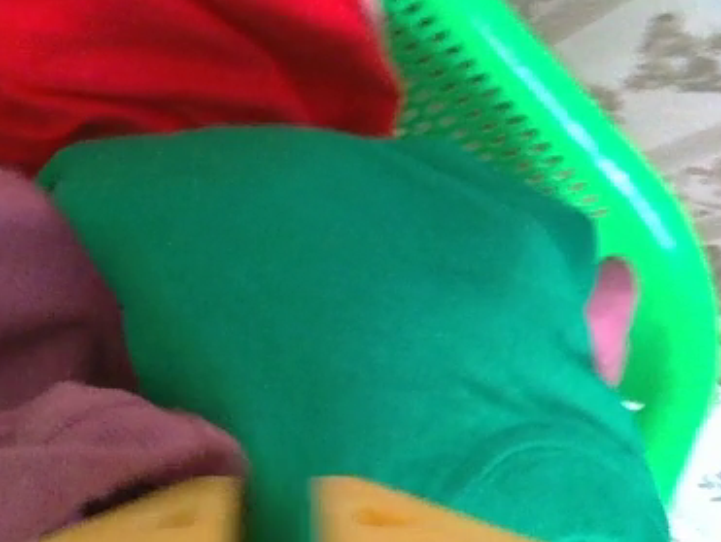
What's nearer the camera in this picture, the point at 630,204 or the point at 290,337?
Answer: the point at 290,337
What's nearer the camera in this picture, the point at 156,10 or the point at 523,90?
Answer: the point at 156,10
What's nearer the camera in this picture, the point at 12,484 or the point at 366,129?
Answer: the point at 12,484
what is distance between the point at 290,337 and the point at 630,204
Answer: about 8.4 inches
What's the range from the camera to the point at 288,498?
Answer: about 4.4 inches
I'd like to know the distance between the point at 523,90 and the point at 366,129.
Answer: about 2.6 inches
